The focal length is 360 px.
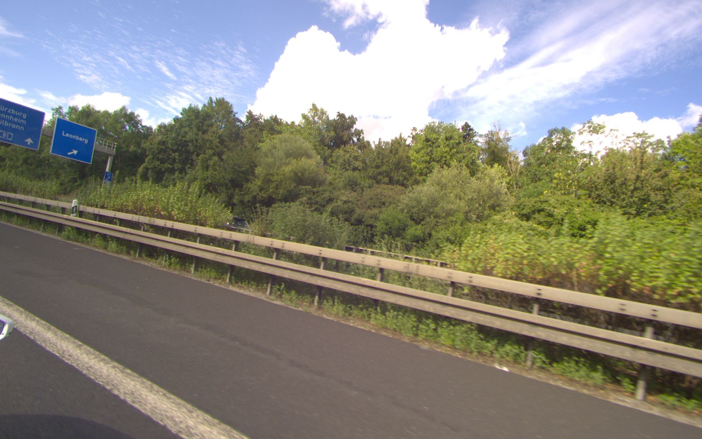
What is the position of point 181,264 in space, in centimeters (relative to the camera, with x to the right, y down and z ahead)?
(-485, 95, 1021)

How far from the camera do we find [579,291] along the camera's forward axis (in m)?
5.26

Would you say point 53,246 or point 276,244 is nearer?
point 276,244

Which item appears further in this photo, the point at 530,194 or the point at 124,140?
the point at 124,140

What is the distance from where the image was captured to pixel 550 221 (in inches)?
959

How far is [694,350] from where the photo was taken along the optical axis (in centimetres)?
516

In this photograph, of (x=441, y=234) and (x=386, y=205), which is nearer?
(x=441, y=234)

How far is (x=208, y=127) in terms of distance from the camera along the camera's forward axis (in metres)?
42.8

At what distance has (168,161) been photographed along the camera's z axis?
1674 inches

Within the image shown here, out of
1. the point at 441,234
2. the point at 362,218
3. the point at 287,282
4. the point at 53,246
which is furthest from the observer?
the point at 362,218

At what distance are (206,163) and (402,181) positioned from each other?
70.6 feet

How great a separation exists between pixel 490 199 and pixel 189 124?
33.7m

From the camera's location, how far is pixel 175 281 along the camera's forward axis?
24.3 ft

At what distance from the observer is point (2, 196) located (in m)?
16.3

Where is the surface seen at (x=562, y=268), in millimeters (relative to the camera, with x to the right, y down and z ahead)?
(3366, 608, 5790)

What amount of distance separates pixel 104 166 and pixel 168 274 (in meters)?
55.5

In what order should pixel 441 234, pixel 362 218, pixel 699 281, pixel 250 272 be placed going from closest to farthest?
pixel 699 281
pixel 250 272
pixel 441 234
pixel 362 218

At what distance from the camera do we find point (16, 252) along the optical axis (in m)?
8.28

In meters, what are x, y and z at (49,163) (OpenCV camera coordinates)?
(-50.40, -10.56, 60.10)

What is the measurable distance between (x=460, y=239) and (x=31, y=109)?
44.5 metres

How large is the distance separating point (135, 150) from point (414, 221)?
150 feet

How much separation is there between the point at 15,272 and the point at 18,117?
42910mm

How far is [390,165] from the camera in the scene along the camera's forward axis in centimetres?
3656
